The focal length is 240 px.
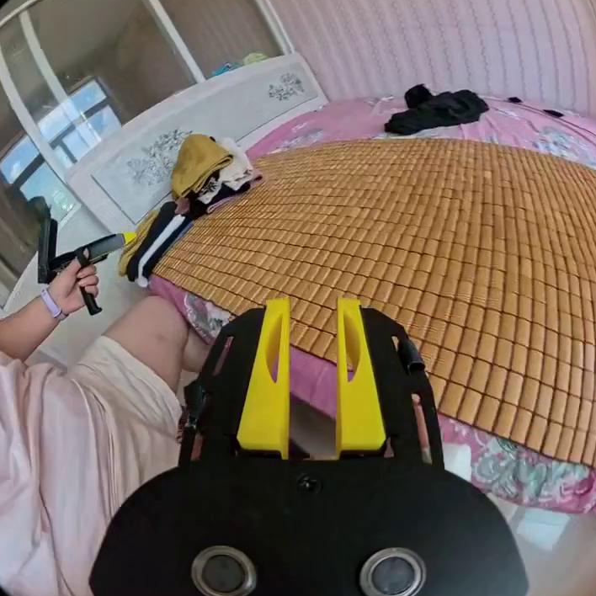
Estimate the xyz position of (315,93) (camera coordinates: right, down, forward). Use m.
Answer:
(0.112, -1.583, 1.438)

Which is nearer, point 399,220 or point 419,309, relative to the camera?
point 419,309

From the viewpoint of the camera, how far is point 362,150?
2.345 ft

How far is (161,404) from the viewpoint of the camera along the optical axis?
1.188ft

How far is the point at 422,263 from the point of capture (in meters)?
0.352

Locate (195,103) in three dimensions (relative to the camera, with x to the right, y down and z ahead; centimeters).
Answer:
(-55.9, -103.1, 94.6)

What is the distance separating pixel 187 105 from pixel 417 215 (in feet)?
4.193

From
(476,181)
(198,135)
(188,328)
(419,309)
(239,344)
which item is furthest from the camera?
(198,135)

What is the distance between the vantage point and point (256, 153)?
1.154 m

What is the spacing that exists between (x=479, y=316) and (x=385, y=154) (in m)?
0.612

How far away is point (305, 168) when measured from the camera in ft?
2.497

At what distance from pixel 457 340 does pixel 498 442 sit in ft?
0.451

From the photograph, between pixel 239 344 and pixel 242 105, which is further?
pixel 242 105

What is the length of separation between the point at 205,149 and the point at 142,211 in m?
0.455

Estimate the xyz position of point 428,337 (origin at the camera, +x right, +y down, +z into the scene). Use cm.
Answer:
(17.1, 5.2, 27.9)

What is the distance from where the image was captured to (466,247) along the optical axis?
0.333 metres

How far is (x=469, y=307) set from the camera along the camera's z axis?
0.276 meters

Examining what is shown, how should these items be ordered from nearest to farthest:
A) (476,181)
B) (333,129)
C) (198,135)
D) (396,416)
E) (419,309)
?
(396,416) < (419,309) < (476,181) < (198,135) < (333,129)

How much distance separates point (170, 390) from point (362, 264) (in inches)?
16.72

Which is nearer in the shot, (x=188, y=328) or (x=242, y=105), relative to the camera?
(x=188, y=328)

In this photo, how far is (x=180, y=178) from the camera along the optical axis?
735 mm

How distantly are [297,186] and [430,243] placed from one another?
0.465 m

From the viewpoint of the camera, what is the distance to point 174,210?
807 mm
